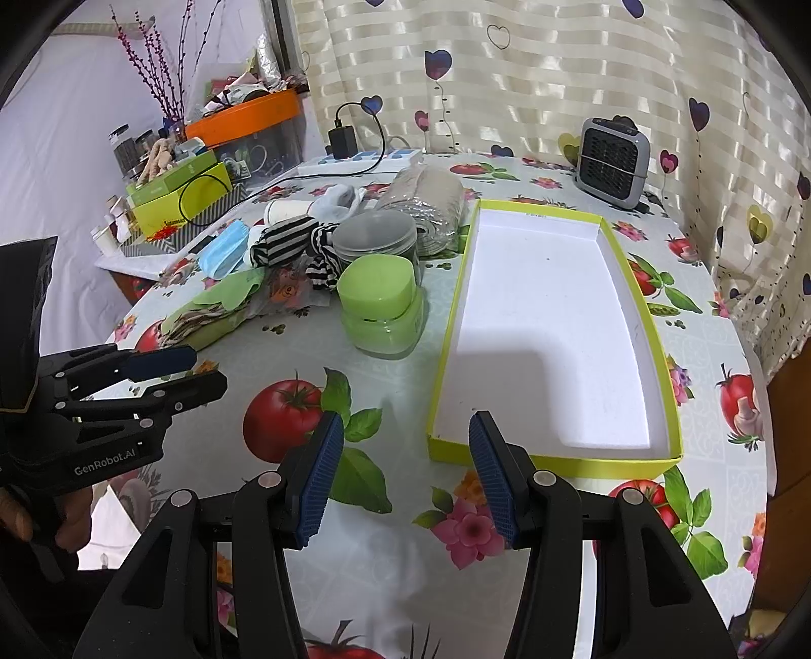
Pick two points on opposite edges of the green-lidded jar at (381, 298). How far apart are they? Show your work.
Actual size ≈ 7.3 cm
Edges: (375, 254), (389, 358)
Size in the image = √((389 - 375)² + (358 - 254)²) = 105 px
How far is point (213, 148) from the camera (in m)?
0.539
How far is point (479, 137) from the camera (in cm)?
52.2
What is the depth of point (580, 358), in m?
0.205
